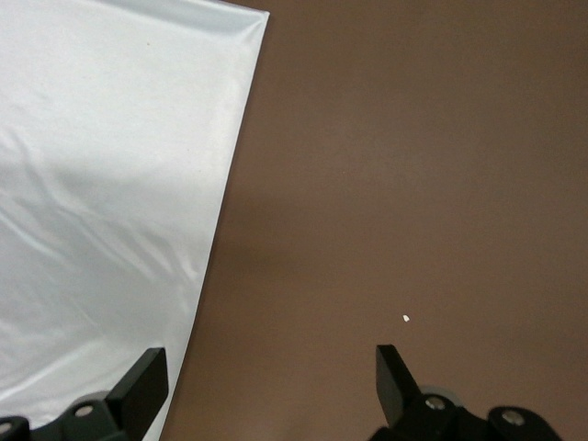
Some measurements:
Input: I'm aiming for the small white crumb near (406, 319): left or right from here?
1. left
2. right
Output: 2.
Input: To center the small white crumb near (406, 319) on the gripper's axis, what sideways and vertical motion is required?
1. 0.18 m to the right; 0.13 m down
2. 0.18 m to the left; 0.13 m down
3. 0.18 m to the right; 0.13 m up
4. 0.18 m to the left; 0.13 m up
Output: 1.
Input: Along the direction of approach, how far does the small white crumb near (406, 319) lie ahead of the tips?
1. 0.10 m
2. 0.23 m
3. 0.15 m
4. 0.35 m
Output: 4.
